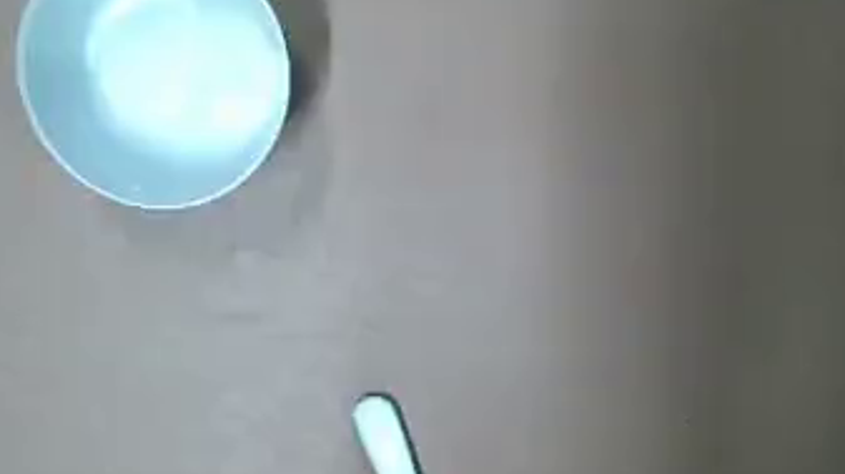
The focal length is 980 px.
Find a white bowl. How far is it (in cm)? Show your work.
Position in the image: (151, 53)
Endpoints: (18, 70), (287, 70)
Size in pixels = 287 − 18 = 269 px
Physical size ≈ 11.8 cm
Distance = focal length × physical size / size in pixels = 980 × 11.8 / 269 = 43.0 cm
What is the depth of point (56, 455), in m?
0.513
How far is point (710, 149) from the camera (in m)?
0.465
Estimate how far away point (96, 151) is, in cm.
45.3
